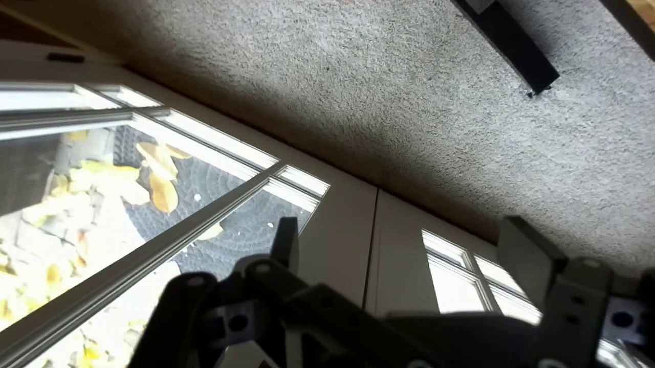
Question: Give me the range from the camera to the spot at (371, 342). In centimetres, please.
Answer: 7.7 centimetres.

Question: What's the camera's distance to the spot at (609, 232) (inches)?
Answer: 44.5 inches.

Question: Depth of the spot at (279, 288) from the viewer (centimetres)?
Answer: 10.4 centimetres.

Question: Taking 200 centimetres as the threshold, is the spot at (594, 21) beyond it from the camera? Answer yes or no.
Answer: No.

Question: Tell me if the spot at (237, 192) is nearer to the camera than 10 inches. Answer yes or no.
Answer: No.

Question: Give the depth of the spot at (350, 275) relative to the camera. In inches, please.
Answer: 22.4 inches.

